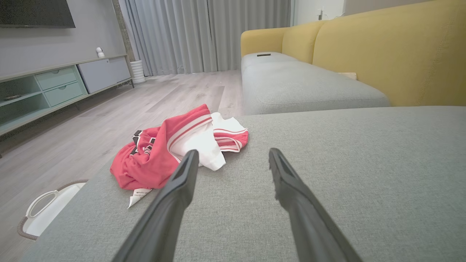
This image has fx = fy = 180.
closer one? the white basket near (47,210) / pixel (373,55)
the white basket near (47,210)
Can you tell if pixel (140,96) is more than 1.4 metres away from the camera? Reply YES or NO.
YES
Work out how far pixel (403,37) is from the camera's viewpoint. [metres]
0.676 metres
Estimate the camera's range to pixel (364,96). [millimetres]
704 millimetres
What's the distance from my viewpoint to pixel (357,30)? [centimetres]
96.3 centimetres
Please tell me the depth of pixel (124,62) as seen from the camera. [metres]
2.642 metres
